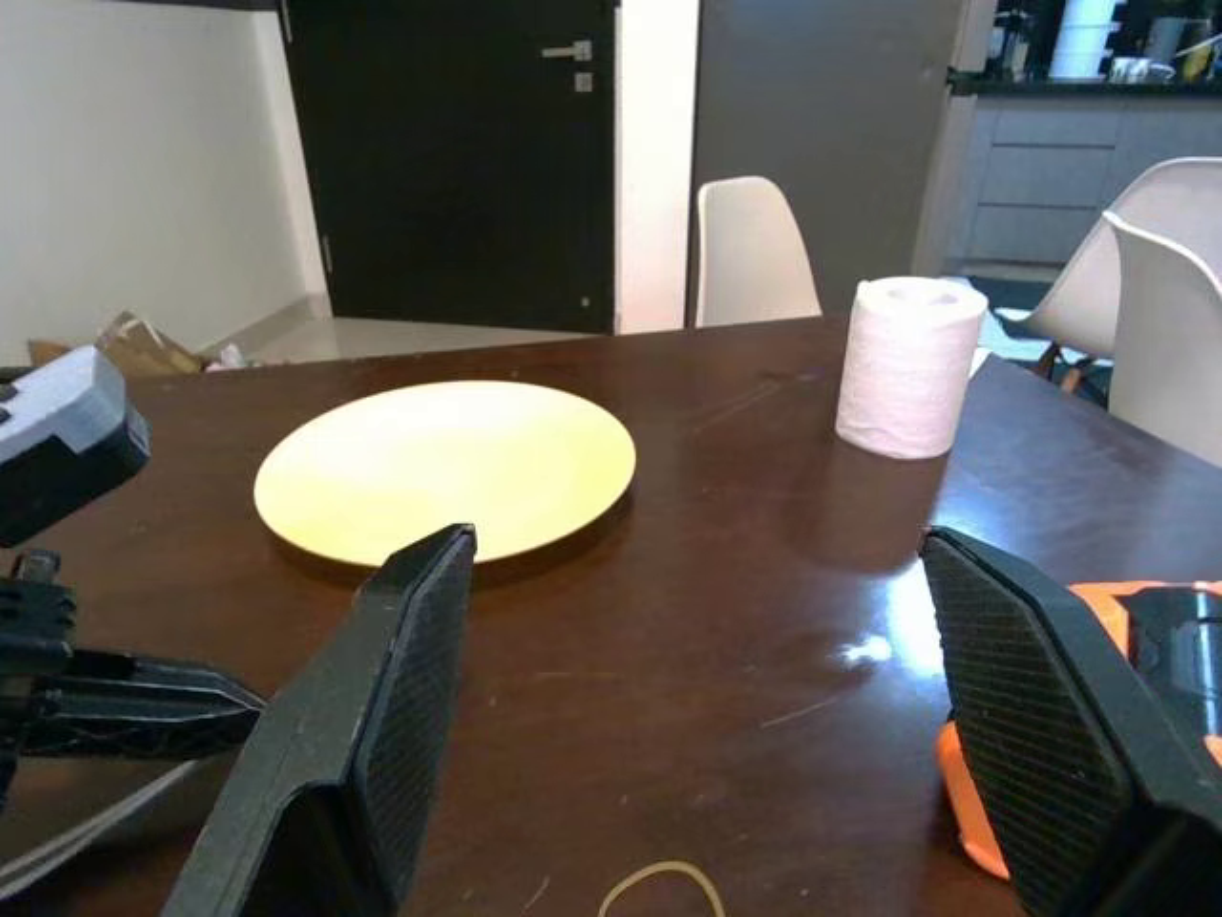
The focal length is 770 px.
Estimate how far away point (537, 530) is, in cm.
39.1
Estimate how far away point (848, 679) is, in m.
0.311
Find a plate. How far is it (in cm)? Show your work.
Location: (520, 459)
Opposite edges: (256, 478), (635, 465)
Size in pixels = sqrt((635 - 256)^2 + (478 - 465)^2) = 379 px
Physical size: about 21.2 cm
Distance = focal length * physical size / size in pixels = 770 * 21.2 / 379 = 43.1 cm
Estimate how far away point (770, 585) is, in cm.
36.8
